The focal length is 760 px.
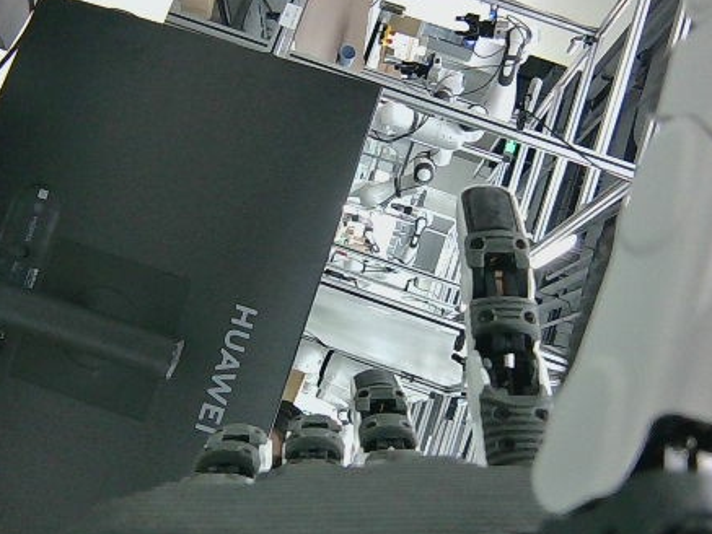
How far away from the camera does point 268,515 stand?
0.302ft

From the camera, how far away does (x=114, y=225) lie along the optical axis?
0.62 meters

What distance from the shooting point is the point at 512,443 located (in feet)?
0.57

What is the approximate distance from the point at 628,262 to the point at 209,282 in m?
0.55

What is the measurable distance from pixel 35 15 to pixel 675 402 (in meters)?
0.70

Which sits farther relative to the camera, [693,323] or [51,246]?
[51,246]

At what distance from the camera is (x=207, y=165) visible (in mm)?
630

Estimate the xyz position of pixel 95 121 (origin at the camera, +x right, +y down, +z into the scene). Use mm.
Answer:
(-222, -124, 639)

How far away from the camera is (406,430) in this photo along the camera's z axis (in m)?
0.22

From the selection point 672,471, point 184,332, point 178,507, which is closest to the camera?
point 672,471

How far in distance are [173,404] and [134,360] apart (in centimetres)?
8.5

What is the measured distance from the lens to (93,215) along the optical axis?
0.62 m

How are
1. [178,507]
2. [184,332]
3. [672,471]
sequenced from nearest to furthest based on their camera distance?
1. [672,471]
2. [178,507]
3. [184,332]

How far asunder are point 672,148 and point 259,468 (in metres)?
0.14

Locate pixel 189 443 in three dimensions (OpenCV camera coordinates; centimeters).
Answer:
(-13.3, 14.1, 59.8)

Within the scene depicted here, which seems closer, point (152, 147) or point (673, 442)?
point (673, 442)

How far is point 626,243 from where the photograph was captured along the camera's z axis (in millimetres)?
85

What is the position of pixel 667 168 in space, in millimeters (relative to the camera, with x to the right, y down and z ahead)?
(33, -11, 82)

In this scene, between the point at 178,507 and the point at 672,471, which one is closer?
the point at 672,471

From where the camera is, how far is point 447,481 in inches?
3.98

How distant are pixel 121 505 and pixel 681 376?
2.71 inches

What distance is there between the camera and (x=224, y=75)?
64.4 cm
